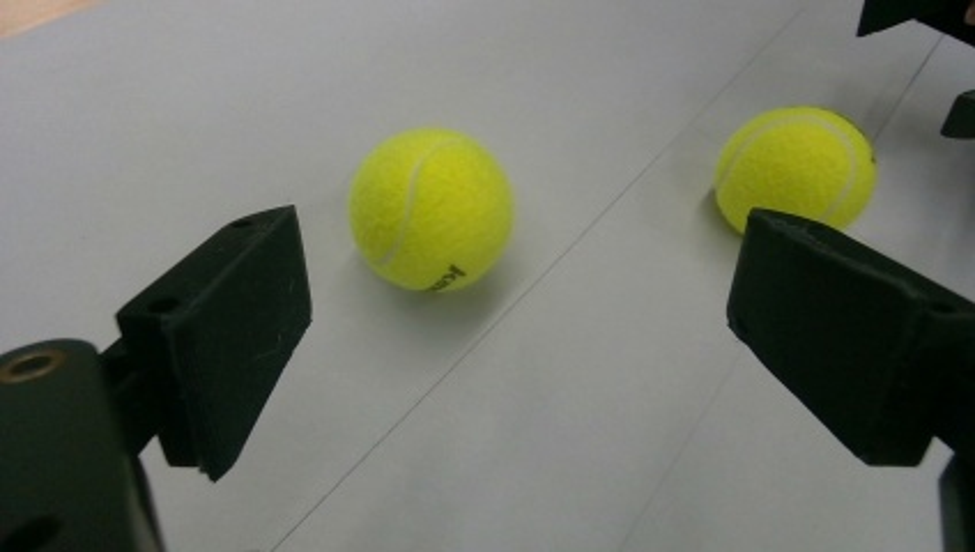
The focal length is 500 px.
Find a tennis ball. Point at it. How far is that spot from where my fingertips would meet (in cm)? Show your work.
Where the fingertips would meet: pixel (509, 254), depth ~ 10.8 cm
Tennis ball: pixel (431, 201), depth ~ 17.5 cm
Forward = object depth - fingertip depth = 17.5 - 10.8 = 6.7 cm
Right of the fingertips ~ -2.4 cm
Down from the fingertips ~ -2.2 cm
Distance = sqrt(forward**2 + right**2 + down**2) = sqrt(6.7**2 + (-2.4)**2 + (-2.2)**2) = 7.4 cm
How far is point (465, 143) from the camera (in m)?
0.19
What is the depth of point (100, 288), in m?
0.20
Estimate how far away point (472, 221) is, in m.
0.18
